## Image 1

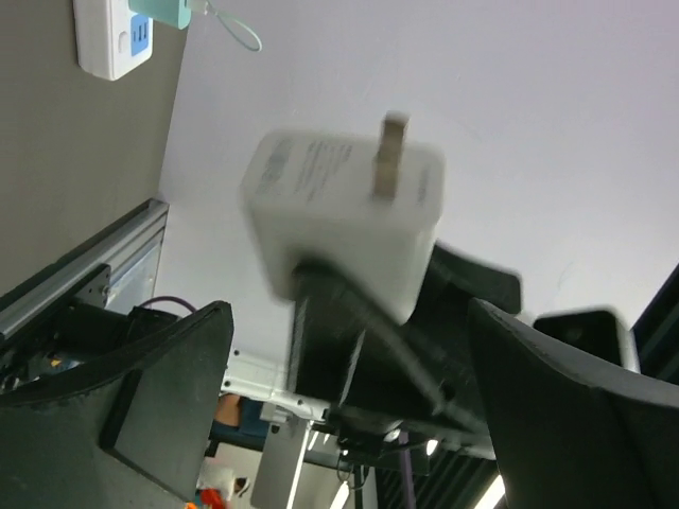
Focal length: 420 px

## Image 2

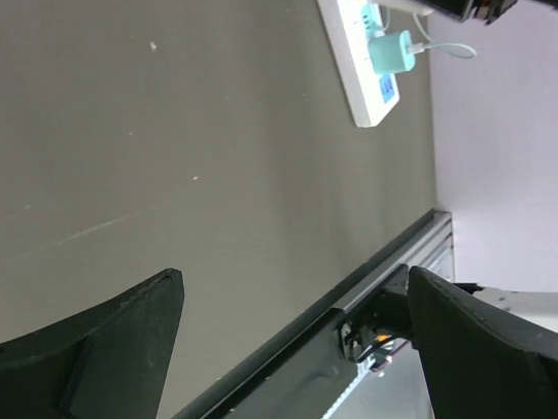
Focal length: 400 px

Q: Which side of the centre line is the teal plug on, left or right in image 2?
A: right
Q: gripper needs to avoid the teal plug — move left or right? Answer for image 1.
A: right
